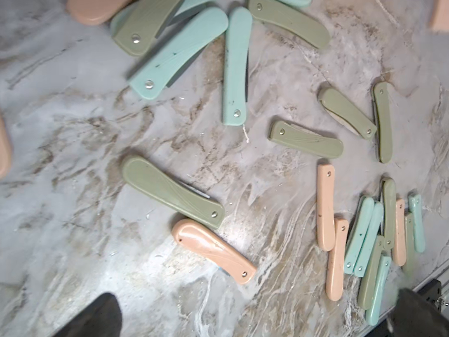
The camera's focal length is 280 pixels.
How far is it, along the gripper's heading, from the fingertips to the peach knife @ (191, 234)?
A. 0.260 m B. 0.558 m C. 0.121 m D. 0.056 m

C

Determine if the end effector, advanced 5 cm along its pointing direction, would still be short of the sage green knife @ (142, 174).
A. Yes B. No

A

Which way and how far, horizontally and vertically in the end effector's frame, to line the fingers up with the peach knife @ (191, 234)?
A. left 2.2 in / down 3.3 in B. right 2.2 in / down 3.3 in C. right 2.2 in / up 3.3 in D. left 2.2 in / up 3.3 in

A

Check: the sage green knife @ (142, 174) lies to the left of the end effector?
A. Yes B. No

A

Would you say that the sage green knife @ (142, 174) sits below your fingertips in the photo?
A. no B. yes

A

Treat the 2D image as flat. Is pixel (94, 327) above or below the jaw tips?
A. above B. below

B

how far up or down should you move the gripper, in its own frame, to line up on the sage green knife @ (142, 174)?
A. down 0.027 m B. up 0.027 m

A

